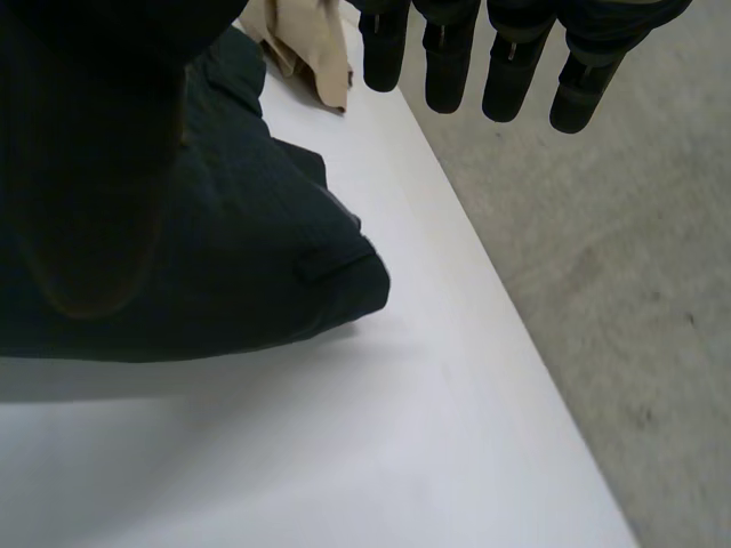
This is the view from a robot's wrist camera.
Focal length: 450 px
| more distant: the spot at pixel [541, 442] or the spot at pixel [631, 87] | The spot at pixel [631, 87]. |
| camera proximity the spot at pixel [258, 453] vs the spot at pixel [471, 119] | The spot at pixel [258, 453]. |
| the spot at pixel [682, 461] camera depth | 47.4 cm. |
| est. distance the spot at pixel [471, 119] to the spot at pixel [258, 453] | 63.1 cm. |
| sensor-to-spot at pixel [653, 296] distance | 51.2 cm. |
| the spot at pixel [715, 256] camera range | 48.0 cm. |
